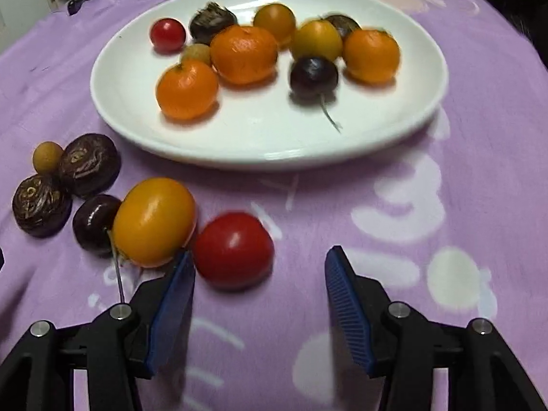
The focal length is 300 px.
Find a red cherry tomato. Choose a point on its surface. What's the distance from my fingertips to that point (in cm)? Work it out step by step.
Where the fingertips would meet: pixel (264, 260), depth: about 12.9 cm
Red cherry tomato: pixel (232, 250), depth: about 10.6 cm
Ahead = object depth - fingertip depth = 10.6 - 12.9 = -2.3 cm
Right of the fingertips: about -1.2 cm
Down from the fingertips: about -1.0 cm
Distance = sqrt(ahead^2 + right^2 + down^2) = sqrt((-2.3)^2 + (-1.2)^2 + (-1.0)^2) = 2.8 cm
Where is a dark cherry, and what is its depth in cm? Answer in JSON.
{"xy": [92, 221], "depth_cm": 12.0}
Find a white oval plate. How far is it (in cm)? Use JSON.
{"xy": [259, 130], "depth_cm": 16.8}
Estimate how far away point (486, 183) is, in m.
0.139
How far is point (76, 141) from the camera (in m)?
0.157
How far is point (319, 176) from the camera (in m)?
0.153
